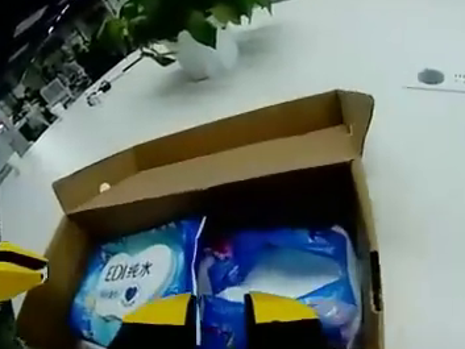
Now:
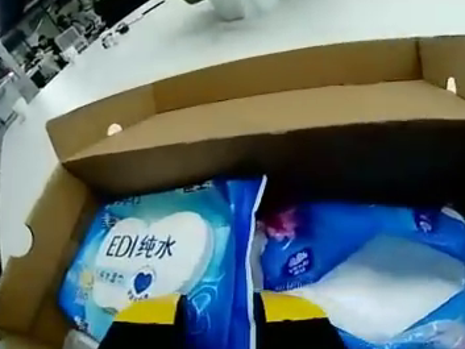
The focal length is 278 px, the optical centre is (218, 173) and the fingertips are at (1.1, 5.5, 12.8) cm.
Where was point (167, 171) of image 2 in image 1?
[144, 217]
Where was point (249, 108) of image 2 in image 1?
[201, 166]
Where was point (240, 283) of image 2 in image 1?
[189, 289]
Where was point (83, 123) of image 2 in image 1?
[82, 182]
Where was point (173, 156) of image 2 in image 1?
[148, 206]
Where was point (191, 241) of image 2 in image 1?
[162, 263]
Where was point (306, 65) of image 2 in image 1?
[243, 127]
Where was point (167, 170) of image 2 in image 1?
[144, 216]
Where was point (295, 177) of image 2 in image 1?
[230, 214]
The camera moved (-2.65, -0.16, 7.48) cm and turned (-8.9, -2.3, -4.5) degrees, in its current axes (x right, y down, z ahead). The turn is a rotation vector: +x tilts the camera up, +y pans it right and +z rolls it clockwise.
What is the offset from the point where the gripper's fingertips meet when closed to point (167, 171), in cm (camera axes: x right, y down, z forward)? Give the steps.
Match in image 1: (144, 217)
Lens distortion: too large to triangulate
Depth by eye ≈ 17.0 cm
Right of the camera = (x − centre x) × depth / focal length = (167 − 218) × 17.0 / 278 = -3.1 cm
Down from the camera = (y − centre y) × depth / focal length = (171 − 173) × 17.0 / 278 = -0.1 cm
Offset = (right, down, depth) − fingertips = (-3.1, -0.1, 17.0) − (1.1, 5.5, 12.8) = (-4.2, -5.6, 4.2) cm
If I closed now, would that point be between the fingertips? no
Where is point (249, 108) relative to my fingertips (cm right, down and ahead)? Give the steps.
Match in image 1: (201, 166)
Lens distortion: small
Without the rotation = (201, 166) rotated by (8.9, 2.3, 4.5) degrees = (214, 121)
Disparity in x = 214 − 249 = -35 px
Pixels from centre = 214 − 218 = -4 px
Depth = (focal length × move right − pixels from centre × move ahead) / disparity = (278 × (-2.65) − (-4) × 7.48) / (-35) = (-736.7 − (-29.92)) / (-35) = -706.78 / (-35) = 20.2 cm
Right of the camera = (x − centre x) × depth / focal length = (249 − 218) × 20.2 / 278 = 2.3 cm
Down from the camera = (y − centre y) × depth / focal length = (108 − 173) × 20.2 / 278 = -4.7 cm
Offset = (right, down, depth) − fingertips = (2.3, -4.7, 20.2) − (1.1, 5.5, 12.8) = (1.2, -10.2, 7.4) cm
If I closed now, would that point be between the fingertips? no
